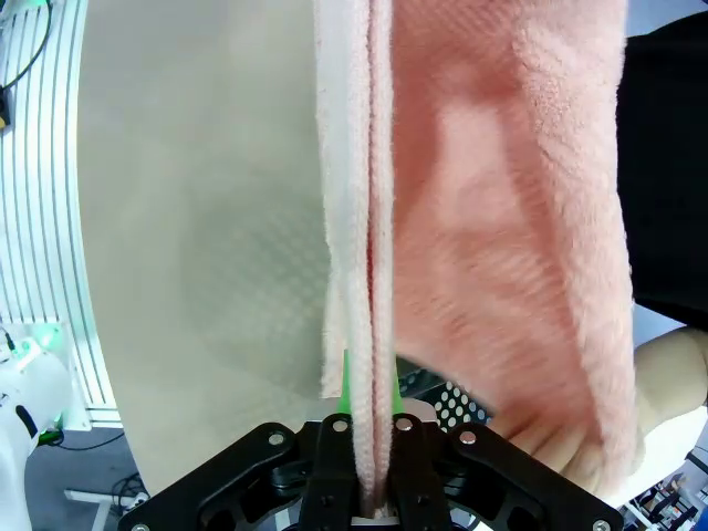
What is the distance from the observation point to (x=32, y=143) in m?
0.509

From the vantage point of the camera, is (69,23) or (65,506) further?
(65,506)

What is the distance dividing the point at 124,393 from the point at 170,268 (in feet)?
0.728

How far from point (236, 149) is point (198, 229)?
4.50 inches

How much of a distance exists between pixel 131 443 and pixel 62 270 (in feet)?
1.069

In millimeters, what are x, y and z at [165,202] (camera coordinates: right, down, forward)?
(-247, -90, 474)

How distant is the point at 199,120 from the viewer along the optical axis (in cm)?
45.7

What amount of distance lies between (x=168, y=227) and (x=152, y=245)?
0.111ft

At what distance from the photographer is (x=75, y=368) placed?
2.061ft

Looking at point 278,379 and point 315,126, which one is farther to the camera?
point 278,379

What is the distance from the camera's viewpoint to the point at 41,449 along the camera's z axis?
1423mm

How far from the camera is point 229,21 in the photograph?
0.429 metres

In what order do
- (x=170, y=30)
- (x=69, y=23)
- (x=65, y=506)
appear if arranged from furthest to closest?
(x=65, y=506)
(x=69, y=23)
(x=170, y=30)

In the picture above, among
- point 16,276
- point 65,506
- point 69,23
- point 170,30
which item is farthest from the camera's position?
point 65,506

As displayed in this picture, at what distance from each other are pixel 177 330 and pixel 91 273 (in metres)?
0.149

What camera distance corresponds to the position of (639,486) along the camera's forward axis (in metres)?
1.024

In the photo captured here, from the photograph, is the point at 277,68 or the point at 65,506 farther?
the point at 65,506

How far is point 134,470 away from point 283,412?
5.082ft

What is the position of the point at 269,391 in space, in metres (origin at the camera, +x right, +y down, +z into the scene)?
(-0.132, 0.180, 0.581)

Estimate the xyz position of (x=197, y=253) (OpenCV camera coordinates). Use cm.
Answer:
(-21.0, -2.5, 50.2)

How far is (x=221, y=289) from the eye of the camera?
20.62 inches

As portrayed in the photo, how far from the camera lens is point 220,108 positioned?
0.460 metres

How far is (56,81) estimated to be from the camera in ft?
1.615
